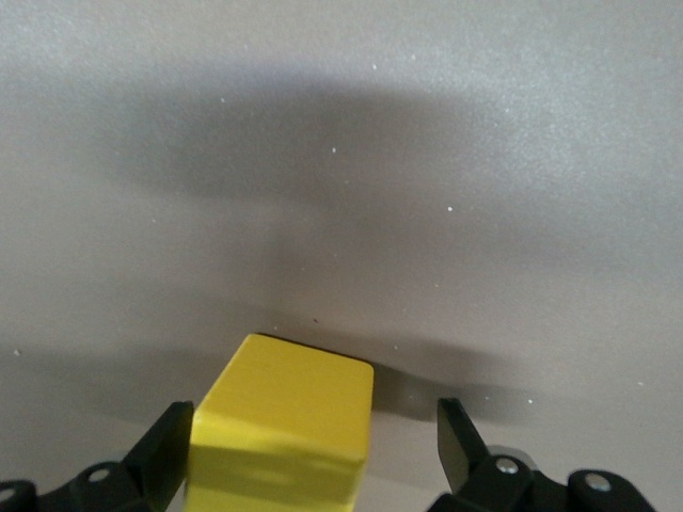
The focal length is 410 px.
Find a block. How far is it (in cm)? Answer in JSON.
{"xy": [281, 440], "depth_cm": 11.8}
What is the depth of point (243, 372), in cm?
13.7
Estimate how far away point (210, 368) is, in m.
0.166
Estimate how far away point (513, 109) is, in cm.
12.4
